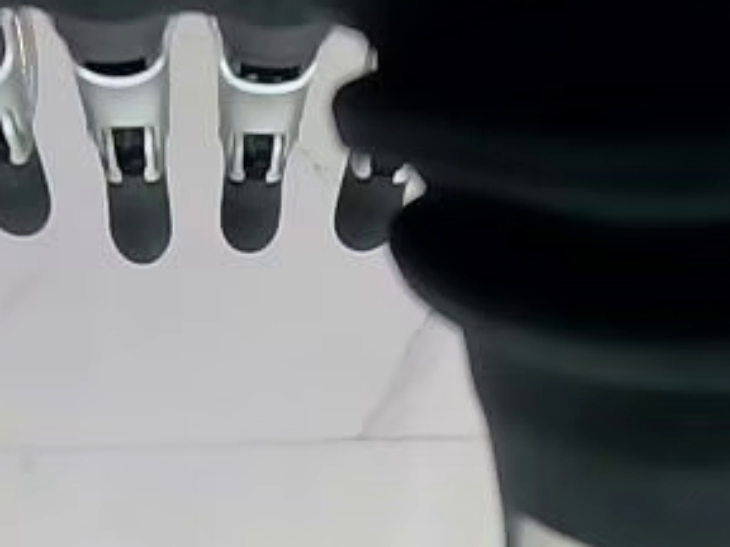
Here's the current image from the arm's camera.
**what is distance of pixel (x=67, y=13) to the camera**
Around 6.9 cm

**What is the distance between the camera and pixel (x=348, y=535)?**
Around 67.5 cm

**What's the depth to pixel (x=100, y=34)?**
Around 8.8 cm

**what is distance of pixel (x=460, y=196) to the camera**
Around 6.4 cm

